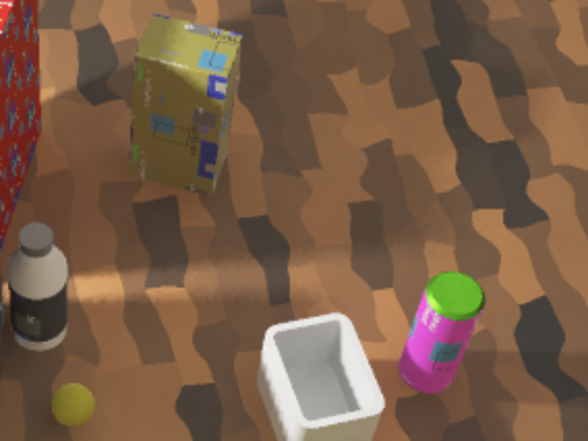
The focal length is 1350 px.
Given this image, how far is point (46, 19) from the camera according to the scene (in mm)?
1559

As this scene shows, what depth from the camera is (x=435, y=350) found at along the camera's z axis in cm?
125.0

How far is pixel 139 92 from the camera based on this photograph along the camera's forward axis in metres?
1.33

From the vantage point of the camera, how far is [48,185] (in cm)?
140.8

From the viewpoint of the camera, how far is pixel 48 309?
4.043 ft

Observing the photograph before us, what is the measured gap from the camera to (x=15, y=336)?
1.28m

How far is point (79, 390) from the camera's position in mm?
1218

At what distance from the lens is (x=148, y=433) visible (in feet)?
4.08
